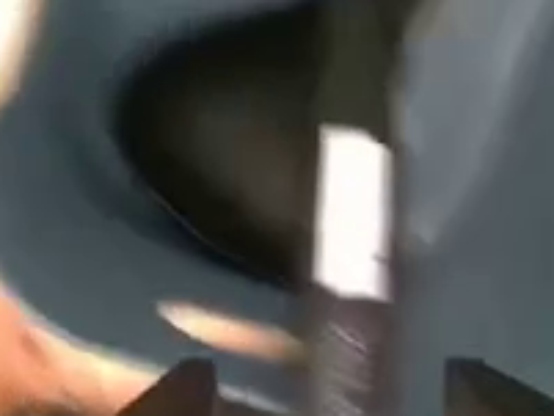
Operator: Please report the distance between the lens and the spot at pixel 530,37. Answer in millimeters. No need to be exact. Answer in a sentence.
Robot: The spot at pixel 530,37 is at a depth of 288 mm.
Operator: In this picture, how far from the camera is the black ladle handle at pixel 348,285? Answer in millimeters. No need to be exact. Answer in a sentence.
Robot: The depth at the black ladle handle at pixel 348,285 is 208 mm.
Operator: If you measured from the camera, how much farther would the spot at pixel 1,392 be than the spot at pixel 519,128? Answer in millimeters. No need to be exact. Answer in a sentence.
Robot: The extra depth of the spot at pixel 1,392 over the spot at pixel 519,128 is 48 mm.
